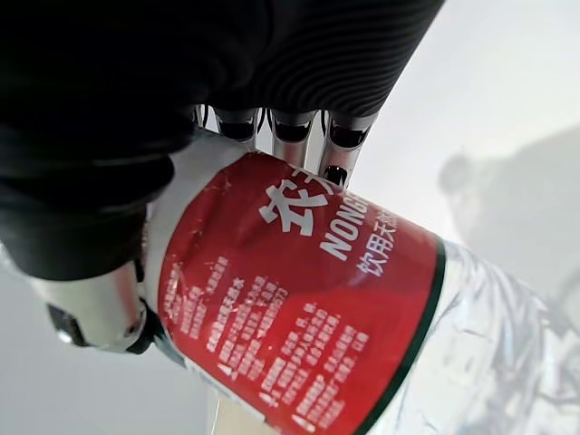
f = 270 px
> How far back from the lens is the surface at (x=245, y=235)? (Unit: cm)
7.1 cm
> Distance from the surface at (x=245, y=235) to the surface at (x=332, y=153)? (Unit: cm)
7.3 cm
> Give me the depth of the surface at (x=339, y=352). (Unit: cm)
6.4 cm
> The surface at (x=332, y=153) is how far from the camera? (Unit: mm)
125 mm
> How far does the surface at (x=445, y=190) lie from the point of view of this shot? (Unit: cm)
23.3 cm
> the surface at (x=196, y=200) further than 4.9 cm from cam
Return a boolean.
true
